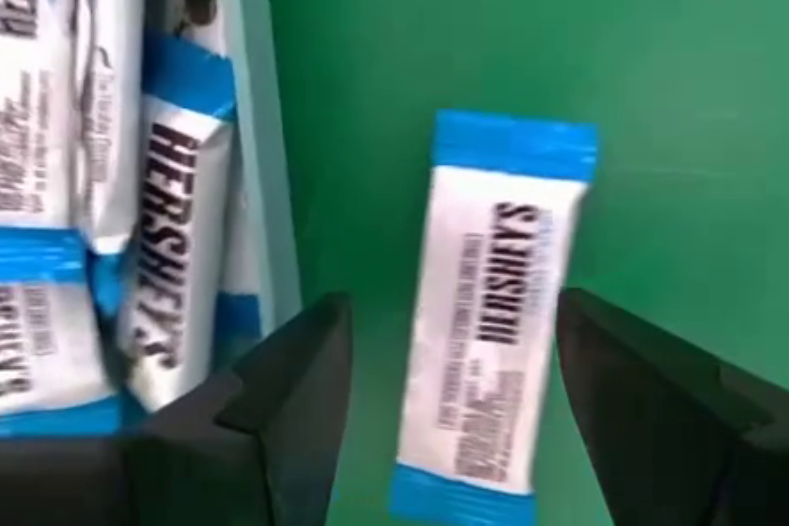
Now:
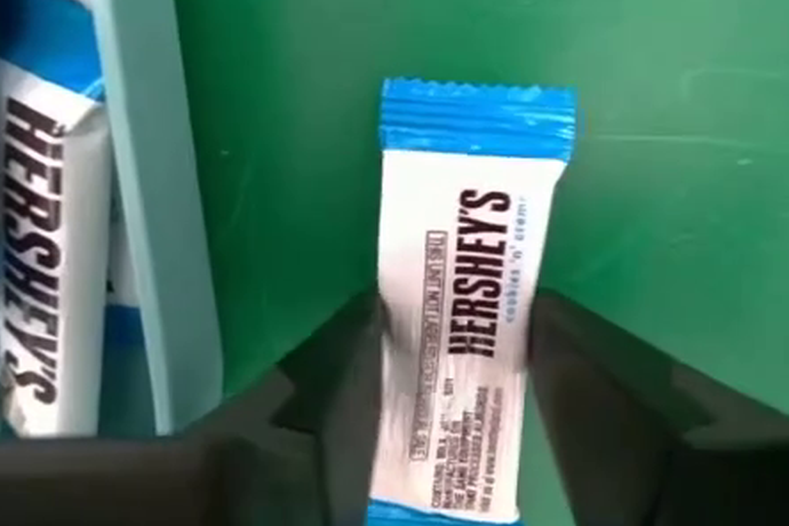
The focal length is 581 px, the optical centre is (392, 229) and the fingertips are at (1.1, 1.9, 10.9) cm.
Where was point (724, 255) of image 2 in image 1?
[724, 266]
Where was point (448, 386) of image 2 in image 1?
[475, 368]
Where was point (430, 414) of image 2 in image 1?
[458, 392]
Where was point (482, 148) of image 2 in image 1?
[518, 169]
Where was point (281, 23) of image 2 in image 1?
[359, 65]
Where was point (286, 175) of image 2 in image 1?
[357, 185]
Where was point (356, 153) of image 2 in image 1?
[414, 169]
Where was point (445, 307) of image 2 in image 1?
[477, 299]
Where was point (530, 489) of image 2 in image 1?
[546, 466]
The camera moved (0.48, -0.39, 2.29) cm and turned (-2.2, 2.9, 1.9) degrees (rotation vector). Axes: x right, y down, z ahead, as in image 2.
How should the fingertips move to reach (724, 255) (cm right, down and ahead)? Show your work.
Match in image 1: (724, 266)
Lens distortion: small
Corrected for the turn = (724, 266) rotated by (2.2, -2.9, -1.9) degrees = (686, 233)
Disparity in x = 686 - 724 = -38 px
Pixels from centre = 686 - 392 = 294 px
Depth = (focal length · move right - pixels from centre · move ahead) / disparity = (581 · 0.48 - 294 · 2.29) / (-38) = (278.88 - 673.26) / (-38) = -394.38 / (-38) = 10.4 cm
Right of the camera = (x - centre x) · depth / focal length = (724 - 392) · 10.4 / 581 = 5.9 cm
Down from the camera = (y - centre y) · depth / focal length = (255 - 229) · 10.4 / 581 = 0.5 cm
From the fingertips = (right, down, depth) - fingertips = (5.9, 0.5, 10.4) - (1.1, 1.9, 10.9) = (4.8, -1.4, -0.5) cm
Would the fingertips close on that exact spot? maybe
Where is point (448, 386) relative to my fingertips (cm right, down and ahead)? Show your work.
Match in image 1: (475, 368)
Lens distortion: small
Corrected for the turn = (475, 368) rotated by (2.2, -2.9, -1.9) degrees = (449, 342)
Disparity in y = 342 - 386 = -44 px
Pixels from centre = 342 - 229 = 113 px
Depth = (focal length · move down - pixels from centre · move ahead) / disparity = (581 · (-0.39) - 113 · 2.29) / (-44) = (-226.59 - 258.77) / (-44) = -485.36 / (-44) = 11.0 cm
Right of the camera = (x - centre x) · depth / focal length = (448 - 392) · 11.0 / 581 = 1.1 cm
Down from the camera = (y - centre y) · depth / focal length = (386 - 229) · 11.0 / 581 = 3.0 cm
From the fingertips = (right, down, depth) - fingertips = (1.1, 3.0, 11.0) - (1.1, 1.9, 10.9) = (0.0, 1.1, 0.1) cm
Would the fingertips close on that exact spot? maybe
